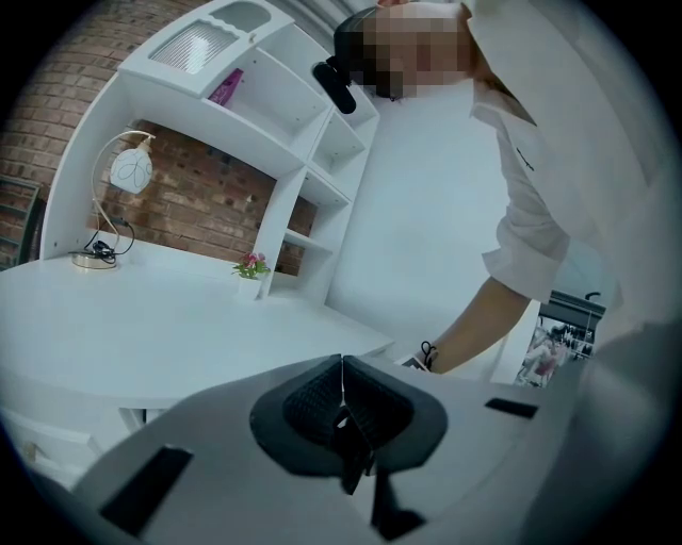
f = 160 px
Q: Camera distance of the point at x=359, y=273? I need it in cm. A rough figure will do. Answer in JSON.
A: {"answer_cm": 88}
Q: Give me the direct distance from the point at x=426, y=191 to the point at x=456, y=348. I need it in cm. A rough figure will do. Answer in JSON.
A: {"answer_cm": 77}
Q: Depth estimate for the point at x=456, y=348, please. I need it in cm. A rough figure will do. Answer in JSON.
A: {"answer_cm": 21}
Q: how far away is the point at x=402, y=300 from the point at x=415, y=233
I need it in cm. A rough figure will do. Answer in JSON.
A: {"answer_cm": 33}
Q: depth from camera for the point at x=220, y=337
I need it in cm. A rough figure will do. Answer in JSON.
A: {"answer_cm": 23}
Q: Which one is more in the foreground, the point at x=260, y=151 or the point at x=426, y=191? Answer in JSON.
A: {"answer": "point at x=260, y=151"}
Q: What depth would a depth sensor at the camera report for the point at x=415, y=233? I need it in cm. A rough figure will do. Answer in JSON.
A: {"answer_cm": 72}
